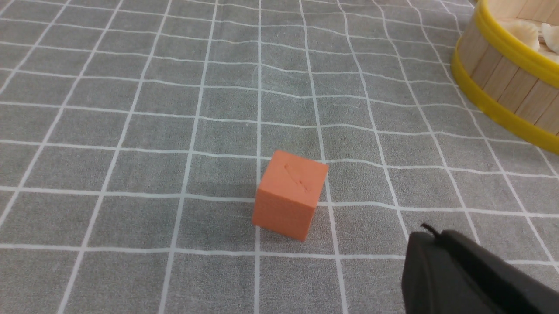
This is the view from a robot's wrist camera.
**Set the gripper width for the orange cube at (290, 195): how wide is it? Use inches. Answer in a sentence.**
Side to side, the width of the orange cube at (290, 195) is about 1.3 in.

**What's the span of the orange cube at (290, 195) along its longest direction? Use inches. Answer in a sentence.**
In the real world, the longest dimension of the orange cube at (290, 195) is about 1.9 in.

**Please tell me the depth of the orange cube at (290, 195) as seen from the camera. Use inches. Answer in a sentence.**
Measured from the camera, the orange cube at (290, 195) is 8.7 in away.

